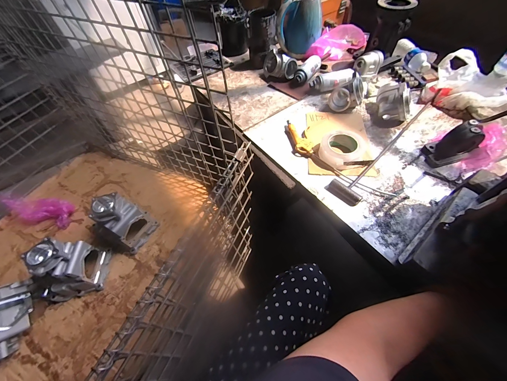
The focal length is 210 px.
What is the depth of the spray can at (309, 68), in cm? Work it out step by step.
Endpoints: (319, 56), (296, 82)
Physical size ~ 13.8 cm
Apparent size = sqrt((319 - 296)**2 + (82 - 56)**2) = 35 px
Depth = focal length * physical size / apparent size = 210 * 13.8 / 35 = 82.8 cm
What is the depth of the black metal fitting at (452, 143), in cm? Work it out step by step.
Endpoints: (424, 161), (482, 126)
Physical size ~ 18.8 cm
Apparent size = sqrt((482 - 424)**2 + (161 - 126)**2) = 68 px
Depth = focal length * physical size / apparent size = 210 * 18.8 / 68 = 58.1 cm
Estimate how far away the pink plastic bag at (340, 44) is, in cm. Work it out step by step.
Endpoints: (305, 55), (367, 35)
Physical size ~ 28.9 cm
Apparent size = sqrt((367 - 305)**2 + (55 - 35)**2) = 65 px
Depth = focal length * physical size / apparent size = 210 * 28.9 / 65 = 93.4 cm
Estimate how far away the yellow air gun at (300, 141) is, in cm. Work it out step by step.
Endpoints: (286, 125), (312, 152)
Physical size ~ 11.9 cm
Apparent size = sqrt((312 - 286)**2 + (152 - 125)**2) = 37 px
Depth = focal length * physical size / apparent size = 210 * 11.9 / 37 = 67.5 cm
